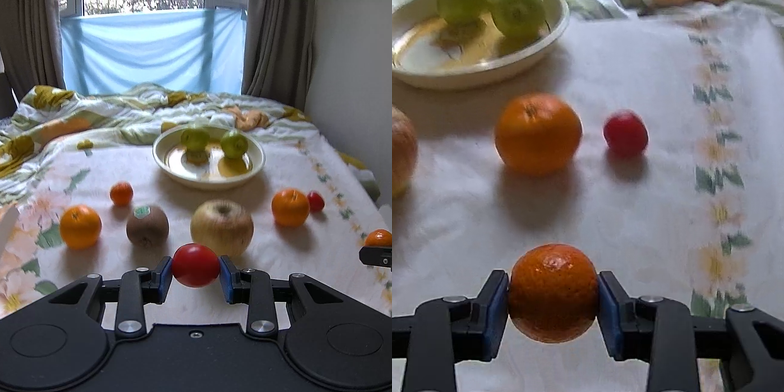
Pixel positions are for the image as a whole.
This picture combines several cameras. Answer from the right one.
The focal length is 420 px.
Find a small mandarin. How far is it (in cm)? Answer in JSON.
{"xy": [554, 292], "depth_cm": 12.3}
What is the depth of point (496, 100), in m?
0.34
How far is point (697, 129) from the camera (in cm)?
31.2
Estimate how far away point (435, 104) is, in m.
0.34
